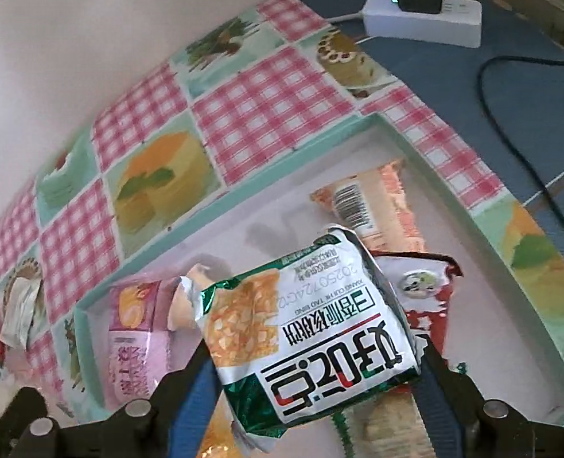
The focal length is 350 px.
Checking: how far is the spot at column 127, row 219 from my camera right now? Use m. 0.314
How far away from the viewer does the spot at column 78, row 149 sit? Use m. 0.379
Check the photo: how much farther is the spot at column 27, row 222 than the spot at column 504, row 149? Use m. 0.163
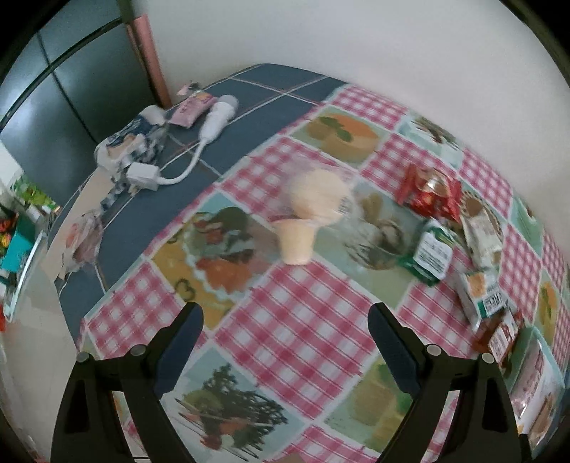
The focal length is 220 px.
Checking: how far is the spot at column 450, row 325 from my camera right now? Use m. 0.169
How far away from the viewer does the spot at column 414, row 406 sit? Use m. 0.042
